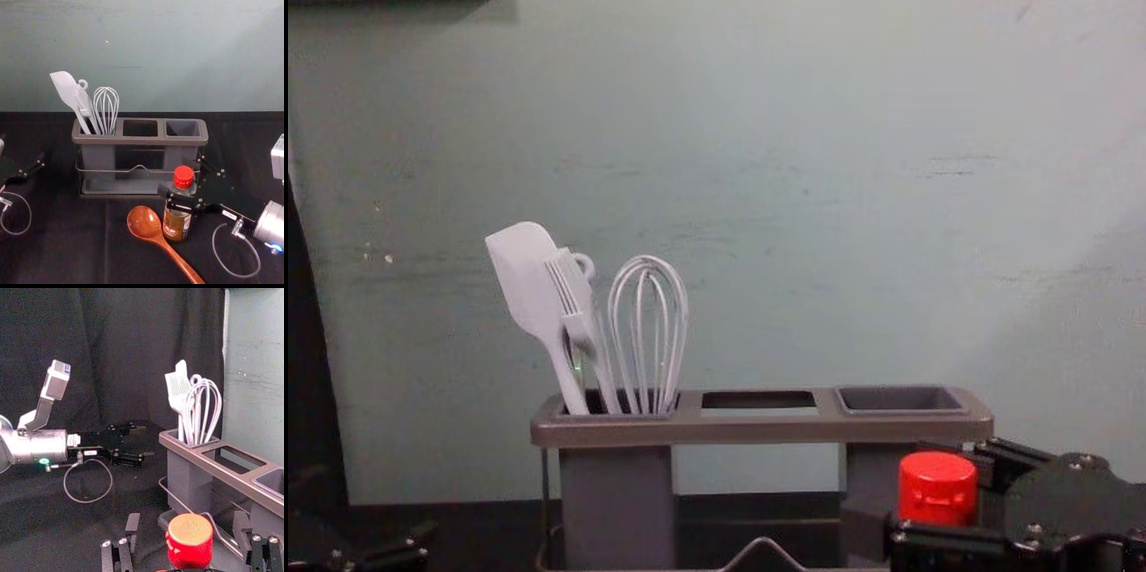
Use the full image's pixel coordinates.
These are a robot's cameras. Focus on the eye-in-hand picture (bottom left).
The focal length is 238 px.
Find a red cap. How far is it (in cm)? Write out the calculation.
Location: (190, 543)
Edges: (166, 541), (213, 541)
Size in the image = 213 - 166 = 47 px
Actual size ≈ 3.0 cm
Depth = focal length × actual size / size in the image = 238 × 3.0 / 47 = 15.2 cm
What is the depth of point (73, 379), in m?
0.773
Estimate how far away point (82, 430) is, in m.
0.849
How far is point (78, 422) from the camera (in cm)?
83.1
